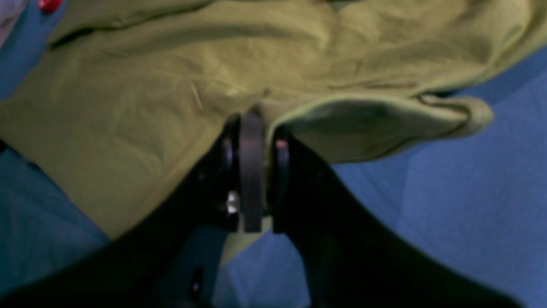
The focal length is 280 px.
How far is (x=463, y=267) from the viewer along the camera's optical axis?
16.1 cm

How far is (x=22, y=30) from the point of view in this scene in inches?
19.35

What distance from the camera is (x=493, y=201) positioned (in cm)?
16.5

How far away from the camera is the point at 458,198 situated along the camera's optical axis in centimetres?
17.2

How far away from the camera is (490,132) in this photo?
17.4 cm

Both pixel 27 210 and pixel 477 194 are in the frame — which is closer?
pixel 477 194

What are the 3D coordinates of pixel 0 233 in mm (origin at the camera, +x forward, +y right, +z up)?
(316, -325, -95)

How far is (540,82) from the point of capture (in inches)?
6.70

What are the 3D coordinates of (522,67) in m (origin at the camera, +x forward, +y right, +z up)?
(0.169, 0.149, 0.052)

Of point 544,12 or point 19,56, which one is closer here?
point 544,12

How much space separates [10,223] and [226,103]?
1.034 feet

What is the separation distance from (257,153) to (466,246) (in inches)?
5.77

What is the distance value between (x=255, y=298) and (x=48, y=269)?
0.765 feet

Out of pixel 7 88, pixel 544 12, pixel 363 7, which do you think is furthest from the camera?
pixel 7 88

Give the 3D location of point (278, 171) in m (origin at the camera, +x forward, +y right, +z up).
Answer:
(0.089, 0.001, -0.006)

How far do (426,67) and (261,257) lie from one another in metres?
0.17

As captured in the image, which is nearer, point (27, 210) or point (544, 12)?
point (544, 12)

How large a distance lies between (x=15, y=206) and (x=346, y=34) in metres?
0.41

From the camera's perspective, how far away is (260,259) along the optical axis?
0.691 ft

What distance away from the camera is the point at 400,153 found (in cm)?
18.9

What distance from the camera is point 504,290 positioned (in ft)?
0.50

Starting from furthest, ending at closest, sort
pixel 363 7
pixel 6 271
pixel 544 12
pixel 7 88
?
pixel 7 88, pixel 6 271, pixel 363 7, pixel 544 12

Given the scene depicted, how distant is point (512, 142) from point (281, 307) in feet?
0.59
